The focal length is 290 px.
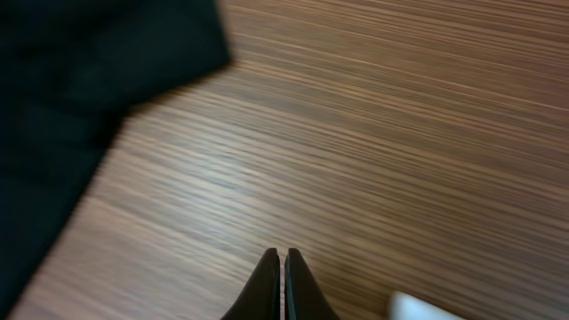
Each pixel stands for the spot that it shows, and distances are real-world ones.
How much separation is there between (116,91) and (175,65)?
0.115 ft

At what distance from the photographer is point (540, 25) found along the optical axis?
0.137 metres

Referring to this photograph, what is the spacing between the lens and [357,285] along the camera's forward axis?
0.123 m

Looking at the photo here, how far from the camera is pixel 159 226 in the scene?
0.143 metres

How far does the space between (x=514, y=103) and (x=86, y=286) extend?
0.729ft

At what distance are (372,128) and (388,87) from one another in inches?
0.89

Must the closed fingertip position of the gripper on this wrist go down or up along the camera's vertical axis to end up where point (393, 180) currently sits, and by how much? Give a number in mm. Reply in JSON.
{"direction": "up", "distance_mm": 25}

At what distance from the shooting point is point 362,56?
0.484ft

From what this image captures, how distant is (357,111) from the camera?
141mm

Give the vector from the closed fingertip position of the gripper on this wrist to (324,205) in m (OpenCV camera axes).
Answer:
(0.019, -0.013, 0.038)

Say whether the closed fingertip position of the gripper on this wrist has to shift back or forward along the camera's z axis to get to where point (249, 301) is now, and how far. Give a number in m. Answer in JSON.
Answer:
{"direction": "back", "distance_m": 0.034}

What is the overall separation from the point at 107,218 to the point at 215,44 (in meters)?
0.110

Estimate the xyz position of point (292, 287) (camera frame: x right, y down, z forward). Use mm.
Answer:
(2, 30, 67)

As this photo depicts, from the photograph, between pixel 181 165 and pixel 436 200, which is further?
pixel 181 165

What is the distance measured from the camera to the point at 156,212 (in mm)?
145

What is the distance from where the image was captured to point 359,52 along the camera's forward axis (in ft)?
0.487

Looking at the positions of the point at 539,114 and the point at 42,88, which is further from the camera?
the point at 42,88

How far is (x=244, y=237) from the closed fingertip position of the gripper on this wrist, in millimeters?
44

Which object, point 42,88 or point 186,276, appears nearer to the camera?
point 186,276

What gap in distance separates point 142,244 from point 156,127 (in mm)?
62

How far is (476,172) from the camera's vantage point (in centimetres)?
12.6

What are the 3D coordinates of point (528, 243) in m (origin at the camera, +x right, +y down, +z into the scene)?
(0.100, 0.034, 0.117)

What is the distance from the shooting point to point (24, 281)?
147mm

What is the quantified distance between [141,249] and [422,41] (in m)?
0.175

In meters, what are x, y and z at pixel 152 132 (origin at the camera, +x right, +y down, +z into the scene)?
(-0.072, -0.016, 0.156)
